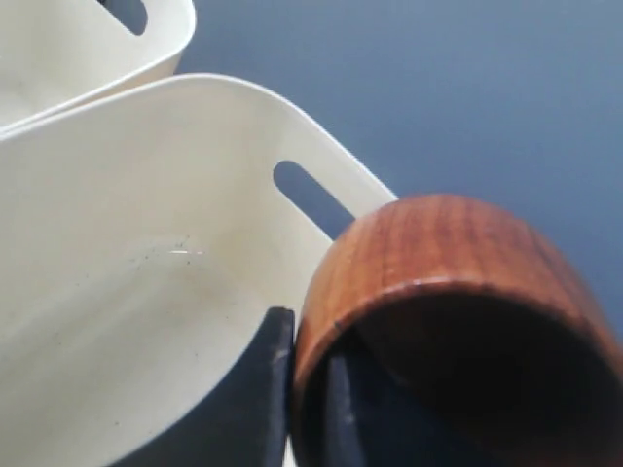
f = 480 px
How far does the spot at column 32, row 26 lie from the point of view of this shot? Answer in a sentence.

From the viewpoint of this photo, the spot at column 32, row 26 is 0.319 m away.

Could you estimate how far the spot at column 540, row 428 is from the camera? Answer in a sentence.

The distance from the camera to the spot at column 540, row 428 is 0.121 m.

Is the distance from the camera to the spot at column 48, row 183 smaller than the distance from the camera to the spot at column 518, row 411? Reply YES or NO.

NO

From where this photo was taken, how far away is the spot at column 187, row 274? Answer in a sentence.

Measured from the camera, the spot at column 187, row 274 is 0.307 m away.

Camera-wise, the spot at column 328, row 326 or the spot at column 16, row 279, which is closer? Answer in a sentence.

Measured from the camera, the closer of the spot at column 328, row 326 and the spot at column 16, row 279 is the spot at column 328, row 326.

